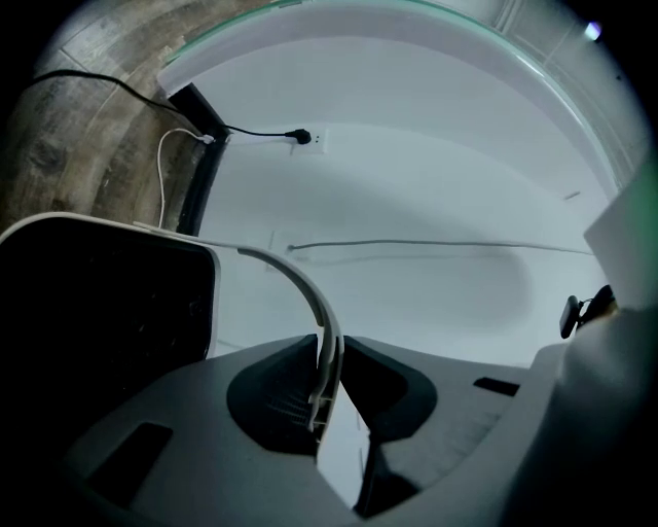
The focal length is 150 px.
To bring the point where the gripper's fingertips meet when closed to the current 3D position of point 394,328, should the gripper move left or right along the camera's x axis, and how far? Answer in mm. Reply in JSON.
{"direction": "right", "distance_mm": 114}

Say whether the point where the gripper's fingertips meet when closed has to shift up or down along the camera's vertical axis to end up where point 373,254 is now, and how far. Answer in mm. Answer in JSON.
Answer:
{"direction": "up", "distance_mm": 67}

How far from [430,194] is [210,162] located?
0.591m

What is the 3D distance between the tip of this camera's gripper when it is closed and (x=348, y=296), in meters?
0.172

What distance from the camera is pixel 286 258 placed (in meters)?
0.297

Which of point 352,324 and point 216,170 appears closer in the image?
point 352,324

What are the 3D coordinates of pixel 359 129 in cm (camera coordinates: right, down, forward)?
(7.8, -34.0, 32.3)

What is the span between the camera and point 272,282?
0.293m

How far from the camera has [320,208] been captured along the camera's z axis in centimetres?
30.4

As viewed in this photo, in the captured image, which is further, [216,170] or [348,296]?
[216,170]

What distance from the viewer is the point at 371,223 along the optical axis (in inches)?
11.51

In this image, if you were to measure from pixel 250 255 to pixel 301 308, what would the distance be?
0.500 ft

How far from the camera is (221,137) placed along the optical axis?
350 millimetres

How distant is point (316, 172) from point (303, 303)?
10.96 inches

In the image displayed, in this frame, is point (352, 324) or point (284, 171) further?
point (284, 171)

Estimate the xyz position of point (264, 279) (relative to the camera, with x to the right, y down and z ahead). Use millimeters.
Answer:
(-128, 35, 296)

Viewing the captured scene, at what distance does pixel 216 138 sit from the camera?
1.141 feet

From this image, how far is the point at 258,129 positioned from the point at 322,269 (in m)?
0.446

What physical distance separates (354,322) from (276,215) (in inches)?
10.42

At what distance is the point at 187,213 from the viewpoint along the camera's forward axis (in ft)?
1.069

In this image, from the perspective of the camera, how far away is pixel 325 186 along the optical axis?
1.016ft

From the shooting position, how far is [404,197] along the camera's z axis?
0.964ft

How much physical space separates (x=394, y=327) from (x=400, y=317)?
0.88 inches

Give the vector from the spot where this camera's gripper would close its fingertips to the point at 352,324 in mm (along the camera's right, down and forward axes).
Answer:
(35, 62, 162)

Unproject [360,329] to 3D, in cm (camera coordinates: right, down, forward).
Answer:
(5.8, 12.5, 27.0)
